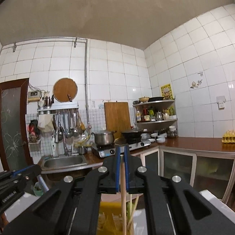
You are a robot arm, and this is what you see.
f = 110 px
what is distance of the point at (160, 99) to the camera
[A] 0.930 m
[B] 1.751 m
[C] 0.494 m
B

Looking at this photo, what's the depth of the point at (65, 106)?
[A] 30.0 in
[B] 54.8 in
B

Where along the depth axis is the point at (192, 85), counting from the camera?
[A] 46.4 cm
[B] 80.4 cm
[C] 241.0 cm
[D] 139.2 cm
D

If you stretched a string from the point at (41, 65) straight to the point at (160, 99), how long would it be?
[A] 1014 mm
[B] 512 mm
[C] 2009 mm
C

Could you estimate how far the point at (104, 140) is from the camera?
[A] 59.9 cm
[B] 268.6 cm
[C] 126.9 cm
C

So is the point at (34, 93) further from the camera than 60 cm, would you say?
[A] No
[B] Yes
B

